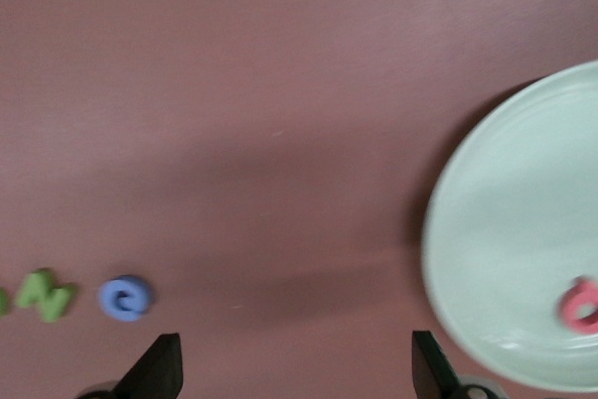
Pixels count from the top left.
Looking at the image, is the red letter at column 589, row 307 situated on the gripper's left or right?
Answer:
right
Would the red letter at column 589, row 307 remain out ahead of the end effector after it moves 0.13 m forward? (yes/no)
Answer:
no
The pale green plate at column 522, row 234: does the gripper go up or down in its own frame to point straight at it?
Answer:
up
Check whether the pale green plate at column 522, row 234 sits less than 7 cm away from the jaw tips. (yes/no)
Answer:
no
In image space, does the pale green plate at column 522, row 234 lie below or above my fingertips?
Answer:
above
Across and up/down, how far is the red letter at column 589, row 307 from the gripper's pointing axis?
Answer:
0.185 m to the right, then 0.023 m down
